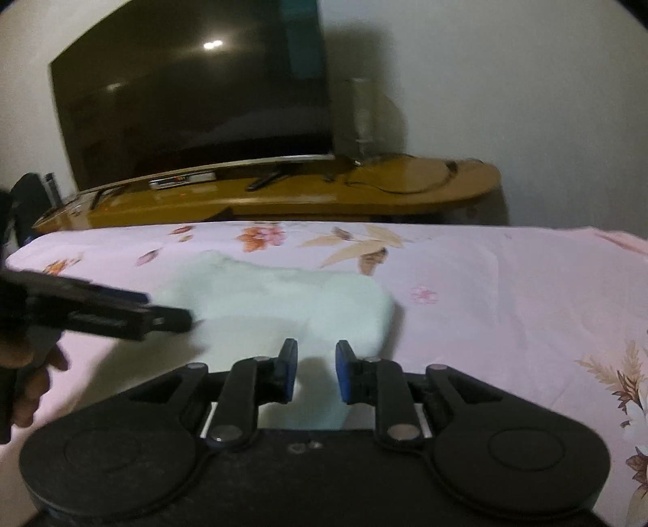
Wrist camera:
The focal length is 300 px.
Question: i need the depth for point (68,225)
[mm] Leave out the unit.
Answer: 862

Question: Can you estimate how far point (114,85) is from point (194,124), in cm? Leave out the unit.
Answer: 38.5

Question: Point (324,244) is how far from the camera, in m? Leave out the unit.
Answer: 0.341

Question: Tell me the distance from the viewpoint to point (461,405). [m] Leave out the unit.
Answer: 0.063

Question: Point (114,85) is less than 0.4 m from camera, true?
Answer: no

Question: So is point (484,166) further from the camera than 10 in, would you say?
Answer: yes

